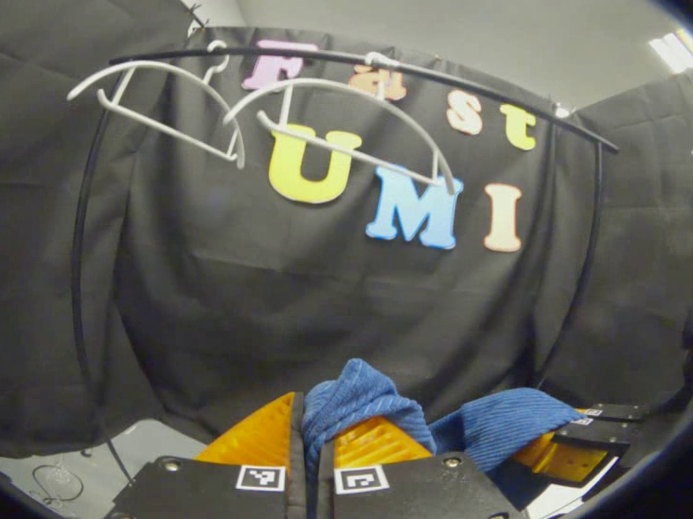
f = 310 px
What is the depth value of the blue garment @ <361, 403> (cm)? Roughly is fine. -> 11 cm
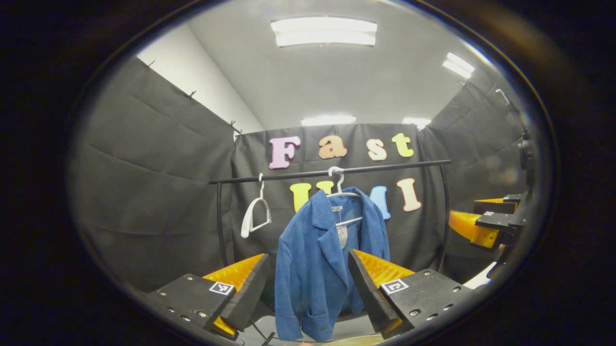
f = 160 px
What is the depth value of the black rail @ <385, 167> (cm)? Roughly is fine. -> 49 cm
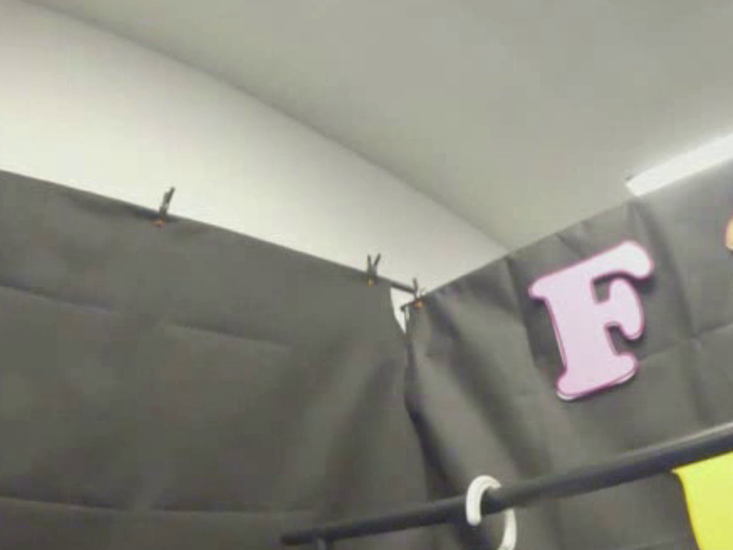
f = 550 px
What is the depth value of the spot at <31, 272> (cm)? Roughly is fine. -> 94 cm
